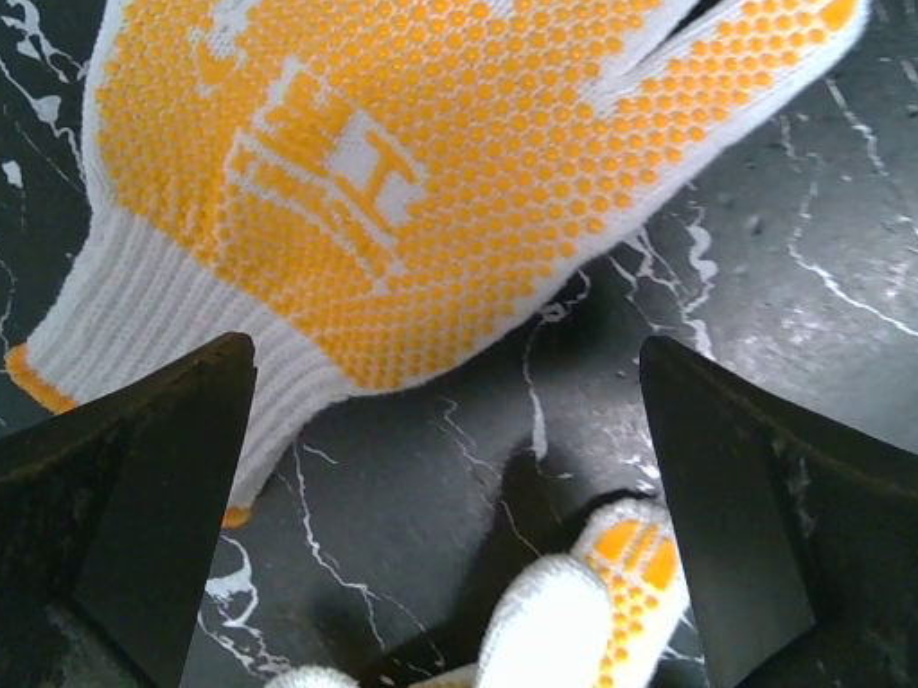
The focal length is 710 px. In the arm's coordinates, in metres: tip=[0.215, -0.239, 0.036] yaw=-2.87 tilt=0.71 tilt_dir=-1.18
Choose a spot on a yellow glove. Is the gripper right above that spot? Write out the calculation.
Yellow glove: at (590, 617)
Spot straight below the gripper: (449, 342)
Offset right in the picture ≈ 0.032 m
Offset up in the picture ≈ -0.060 m
Picture right, in the arm's axes = (cos(yaw), sin(yaw)) = (cos(-2.87), sin(-2.87)) = (-0.963, -0.268)
Picture up, in the arm's axes = (-sin(yaw), cos(yaw)) = (0.268, -0.963)
Move = offset right × picture right + offset up × picture up = 0.032 × (-0.963, -0.268) + (-0.060) × (0.268, -0.963) = (-0.047, 0.049) m
New position = tip + move = (0.215, -0.239) + (-0.047, 0.049) = (0.168, -0.190) m
Distance to move = √((-0.047)² + 0.049²) = 0.068 m
Lined up (within 0.02 m)? 0.068 ≥ 0.02, so no
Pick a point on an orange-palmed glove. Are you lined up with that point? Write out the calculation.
Orange-palmed glove: at (361, 141)
Spot straight below the gripper: (449, 342)
Offset right in the picture ≈ -0.020 m
Offset up in the picture ≈ 0.044 m
Picture right, in the arm's axes = (cos(yaw), sin(yaw)) = (cos(-2.87), sin(-2.87)) = (-0.963, -0.268)
Picture up, in the arm's axes = (-sin(yaw), cos(yaw)) = (0.268, -0.963)
Move = offset right × picture right + offset up × picture up = -0.020 × (-0.963, -0.268) + 0.044 × (0.268, -0.963) = (0.031, -0.037) m
New position = tip + move = (0.215, -0.239) + (0.031, -0.037) = (0.246, -0.276) m
Distance to move = √(0.031² + (-0.037)²) = 0.048 m
Lined up (within 0.02 m)? 0.048 ≥ 0.02, so no
